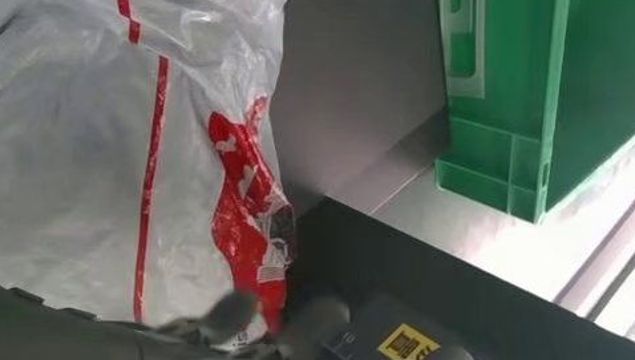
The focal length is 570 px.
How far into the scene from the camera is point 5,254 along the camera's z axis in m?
0.204

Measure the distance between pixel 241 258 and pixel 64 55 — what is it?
107 millimetres

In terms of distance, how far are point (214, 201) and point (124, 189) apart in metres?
0.038

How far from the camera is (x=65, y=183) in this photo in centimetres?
21.5

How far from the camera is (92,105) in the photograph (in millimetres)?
220

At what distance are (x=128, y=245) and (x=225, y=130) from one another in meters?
0.060

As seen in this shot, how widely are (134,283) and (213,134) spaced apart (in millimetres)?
68

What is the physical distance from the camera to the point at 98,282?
0.719 feet

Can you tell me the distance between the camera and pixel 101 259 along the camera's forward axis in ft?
0.720

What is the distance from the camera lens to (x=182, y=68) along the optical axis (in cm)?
23.2

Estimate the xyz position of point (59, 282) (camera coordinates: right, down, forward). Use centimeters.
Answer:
(-9.7, 3.8, 21.2)

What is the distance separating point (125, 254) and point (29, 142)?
2.12 inches

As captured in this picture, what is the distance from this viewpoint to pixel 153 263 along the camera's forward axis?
0.231 m

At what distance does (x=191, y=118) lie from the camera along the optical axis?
235 millimetres

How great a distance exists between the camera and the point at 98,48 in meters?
0.221

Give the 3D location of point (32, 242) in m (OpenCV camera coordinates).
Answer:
(-0.104, 0.023, 0.209)

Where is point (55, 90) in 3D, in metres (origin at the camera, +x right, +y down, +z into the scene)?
(-0.097, -0.033, 0.215)

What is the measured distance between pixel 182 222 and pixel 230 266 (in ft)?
0.099
